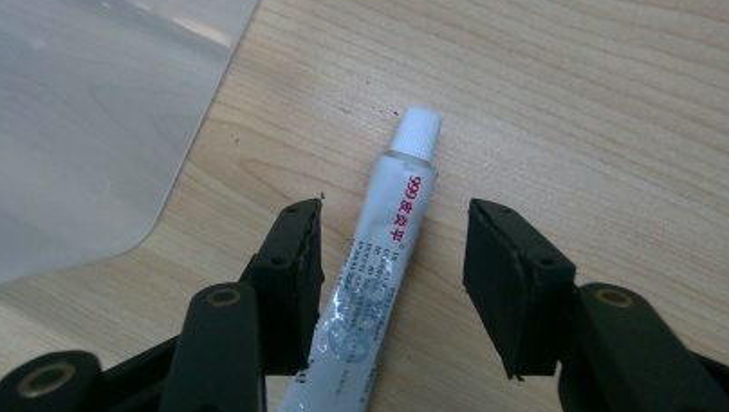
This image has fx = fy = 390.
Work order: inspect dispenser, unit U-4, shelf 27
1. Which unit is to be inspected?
Unit U-4
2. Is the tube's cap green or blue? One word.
White
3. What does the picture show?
A white tube with red and dark printing lies on a wood-grain surface between two black gripper fingers.
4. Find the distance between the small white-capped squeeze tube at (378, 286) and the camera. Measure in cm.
12.9 cm
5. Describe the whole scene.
A white tube with a ribbed cap and red lettering lies on a light wood-grain surface. Black gripper fingers reach in from the bottom on either side of it. A translucent, smooth object with a rounded corner fills the upper left.
